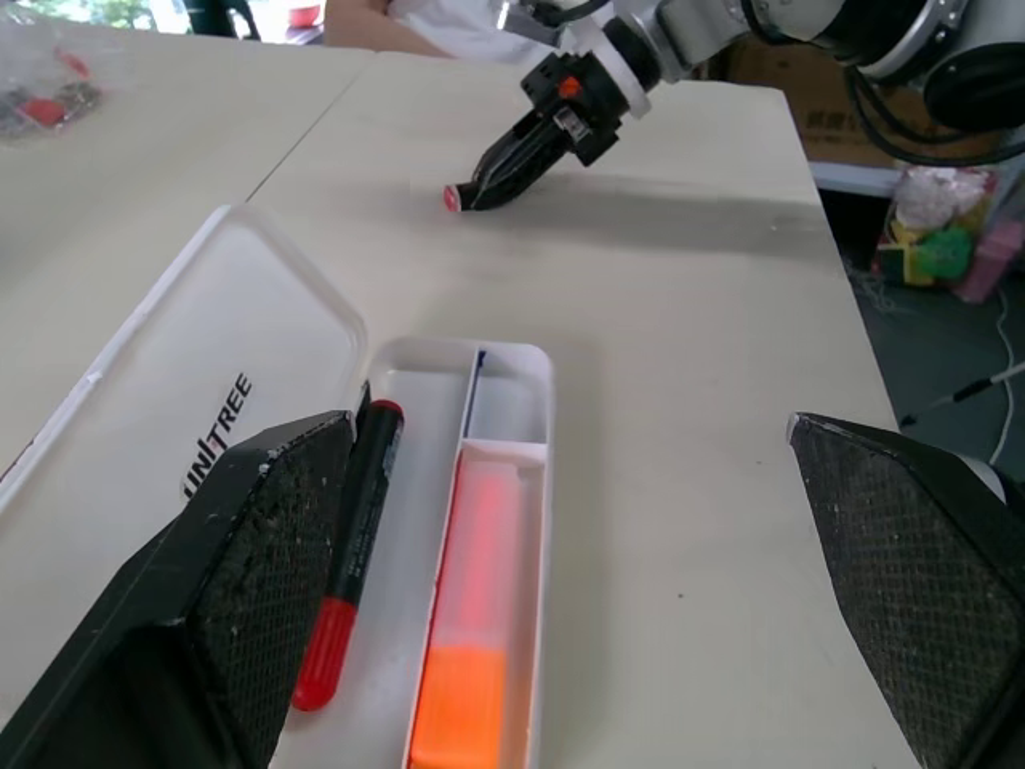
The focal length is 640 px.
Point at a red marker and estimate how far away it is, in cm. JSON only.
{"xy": [345, 561], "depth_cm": 22.4}
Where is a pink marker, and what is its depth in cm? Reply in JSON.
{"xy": [474, 640], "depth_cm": 20.7}
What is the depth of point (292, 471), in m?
0.08
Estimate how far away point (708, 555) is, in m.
0.25
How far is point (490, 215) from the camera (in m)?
0.41
